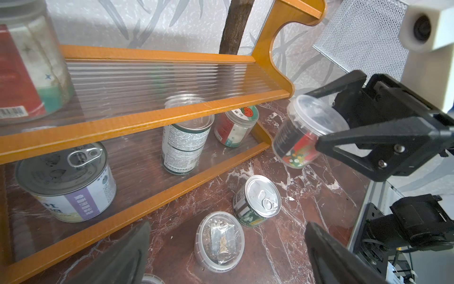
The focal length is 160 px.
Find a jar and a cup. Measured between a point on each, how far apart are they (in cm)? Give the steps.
Jar: at (236, 127), depth ≈ 35.0 cm
Cup: at (302, 137), depth ≈ 17.1 cm
Gap in the image plane ≈ 6.5 cm
Depth gap = 35.0 − 17.1 = 17.9 cm
Total distance = √(gap in the image plane² + depth gap²) = √(6.5² + 17.9²) = 19.0 cm
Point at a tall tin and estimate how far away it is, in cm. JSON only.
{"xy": [185, 145], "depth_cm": 24.5}
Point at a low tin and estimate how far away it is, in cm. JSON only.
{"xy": [68, 182], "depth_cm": 16.8}
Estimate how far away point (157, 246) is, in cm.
24.2
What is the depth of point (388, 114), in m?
0.162
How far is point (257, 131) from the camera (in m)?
0.468
